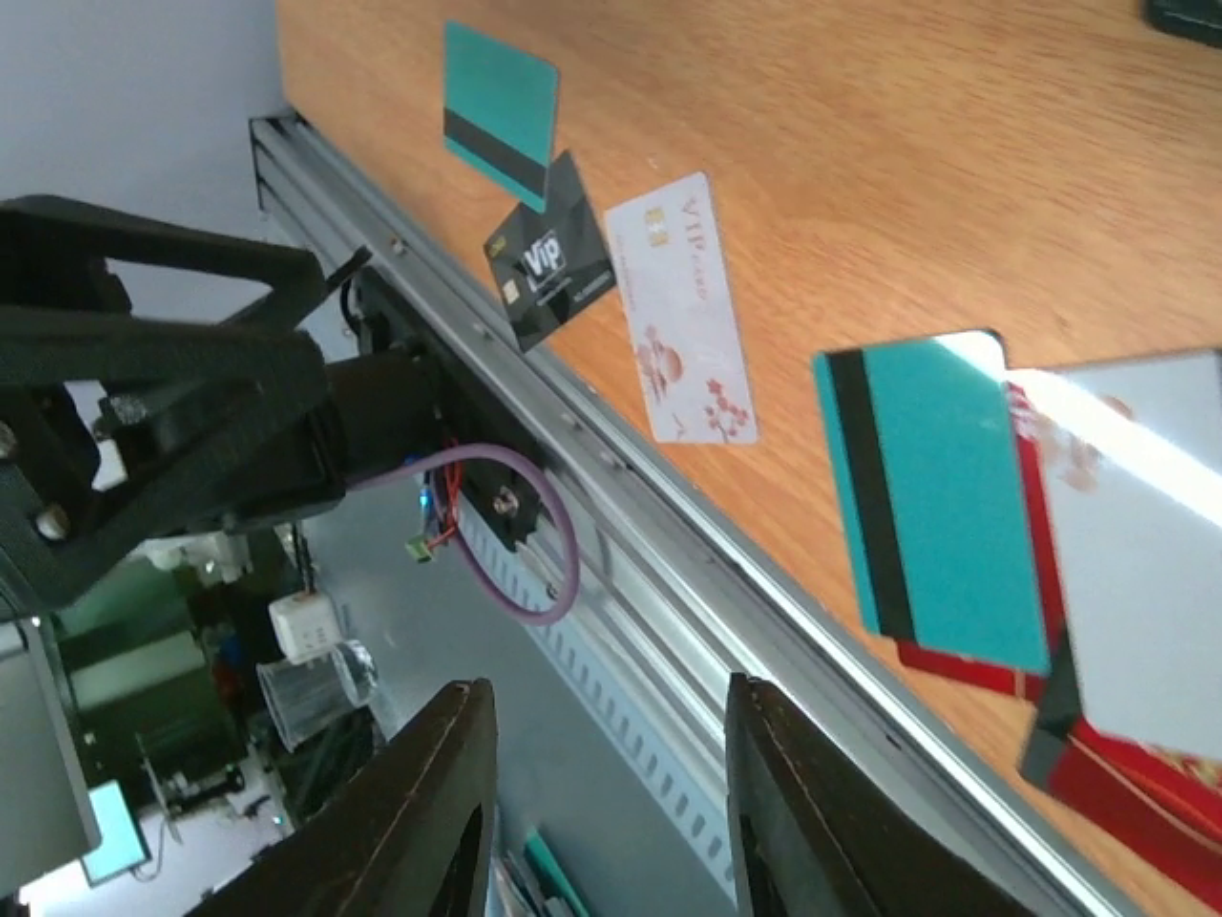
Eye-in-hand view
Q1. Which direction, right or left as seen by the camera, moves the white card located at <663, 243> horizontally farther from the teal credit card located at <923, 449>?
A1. left

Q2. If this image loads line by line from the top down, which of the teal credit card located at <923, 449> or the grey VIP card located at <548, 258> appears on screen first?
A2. the grey VIP card

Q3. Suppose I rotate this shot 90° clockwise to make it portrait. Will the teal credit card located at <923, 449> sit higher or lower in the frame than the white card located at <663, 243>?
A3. lower

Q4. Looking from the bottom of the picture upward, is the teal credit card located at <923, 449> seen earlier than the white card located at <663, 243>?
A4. yes

